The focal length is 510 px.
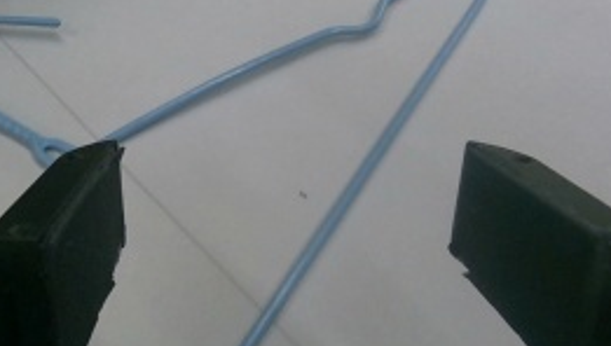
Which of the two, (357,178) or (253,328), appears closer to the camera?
(253,328)

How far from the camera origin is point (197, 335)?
169mm

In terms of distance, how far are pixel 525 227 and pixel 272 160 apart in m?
0.132

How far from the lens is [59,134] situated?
0.202 meters

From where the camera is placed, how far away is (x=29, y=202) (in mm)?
70

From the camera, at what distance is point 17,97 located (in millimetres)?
210

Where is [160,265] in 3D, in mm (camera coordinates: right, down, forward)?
(-52, 33, 179)

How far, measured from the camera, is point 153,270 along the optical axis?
0.178 m

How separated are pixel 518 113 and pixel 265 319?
141 mm

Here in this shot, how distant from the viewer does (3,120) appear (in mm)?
199

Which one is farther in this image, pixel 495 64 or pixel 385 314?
pixel 495 64

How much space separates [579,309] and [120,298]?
0.465ft

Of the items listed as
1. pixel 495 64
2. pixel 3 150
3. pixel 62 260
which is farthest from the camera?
pixel 495 64

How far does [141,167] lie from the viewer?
198 mm

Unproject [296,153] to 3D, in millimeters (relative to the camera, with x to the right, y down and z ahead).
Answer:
(-5, -8, 209)

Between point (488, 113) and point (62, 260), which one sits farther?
point (488, 113)

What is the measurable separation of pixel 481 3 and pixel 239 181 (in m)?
0.157

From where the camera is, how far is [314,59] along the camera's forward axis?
23.6 centimetres

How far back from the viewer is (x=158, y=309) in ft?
0.563

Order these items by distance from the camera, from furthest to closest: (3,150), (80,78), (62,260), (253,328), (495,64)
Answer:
1. (495,64)
2. (80,78)
3. (3,150)
4. (253,328)
5. (62,260)

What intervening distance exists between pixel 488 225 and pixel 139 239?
0.430 feet

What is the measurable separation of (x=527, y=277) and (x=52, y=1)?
0.248m

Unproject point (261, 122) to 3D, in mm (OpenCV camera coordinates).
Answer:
(-19, -21, 215)
